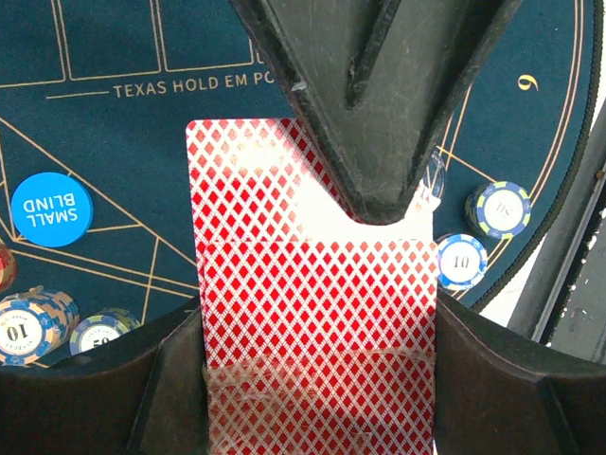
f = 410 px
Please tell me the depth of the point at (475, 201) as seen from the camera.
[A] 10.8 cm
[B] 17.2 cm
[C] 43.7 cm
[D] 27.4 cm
[D] 27.4 cm
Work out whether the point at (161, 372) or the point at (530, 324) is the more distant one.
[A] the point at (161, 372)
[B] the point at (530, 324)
[B] the point at (530, 324)
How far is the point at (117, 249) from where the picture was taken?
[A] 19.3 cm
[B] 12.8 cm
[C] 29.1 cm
[C] 29.1 cm
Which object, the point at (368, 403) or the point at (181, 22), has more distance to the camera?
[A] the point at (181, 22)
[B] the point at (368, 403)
[A] the point at (181, 22)
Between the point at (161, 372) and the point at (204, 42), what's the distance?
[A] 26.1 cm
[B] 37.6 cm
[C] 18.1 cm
[A] 26.1 cm
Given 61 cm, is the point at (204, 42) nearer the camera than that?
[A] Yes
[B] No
[A] Yes
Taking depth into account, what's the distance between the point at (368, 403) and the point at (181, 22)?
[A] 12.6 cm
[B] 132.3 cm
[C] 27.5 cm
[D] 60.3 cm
[C] 27.5 cm
